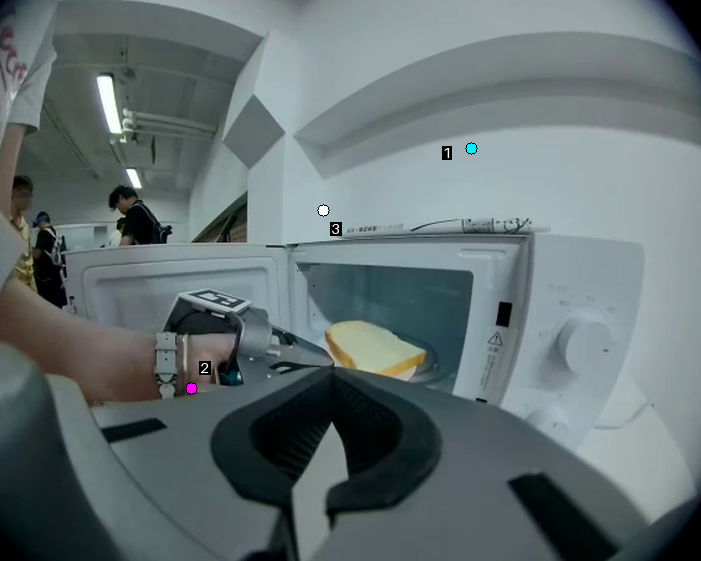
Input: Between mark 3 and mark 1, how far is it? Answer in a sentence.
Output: The straight-line distance between mark 1 and mark 3 is 57.7 centimeters.
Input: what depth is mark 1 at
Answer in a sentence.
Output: In this image, the depth of mark 1 is roughly 39.3 centimeters.
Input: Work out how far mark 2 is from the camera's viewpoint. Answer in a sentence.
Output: From the lens, mark 2 is about 11.1 centimeters away.
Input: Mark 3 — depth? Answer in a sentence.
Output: Mark 3 appears at a camera distance of 76.5 centimeters.
